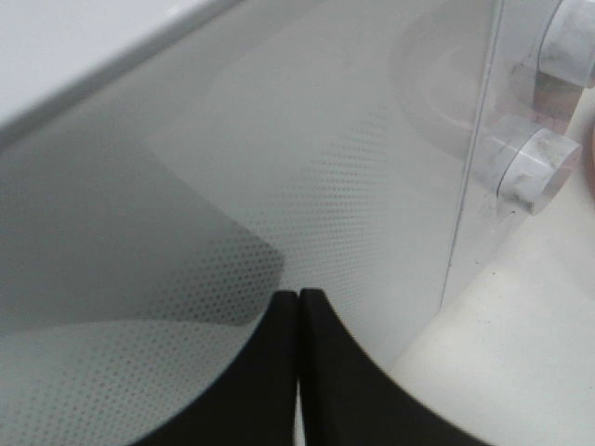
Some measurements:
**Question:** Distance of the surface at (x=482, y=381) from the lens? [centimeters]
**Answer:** About 27.3 cm.

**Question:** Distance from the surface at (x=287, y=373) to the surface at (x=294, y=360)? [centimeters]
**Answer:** About 0.9 cm.

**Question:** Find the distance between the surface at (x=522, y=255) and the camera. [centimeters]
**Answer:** About 31.8 cm.

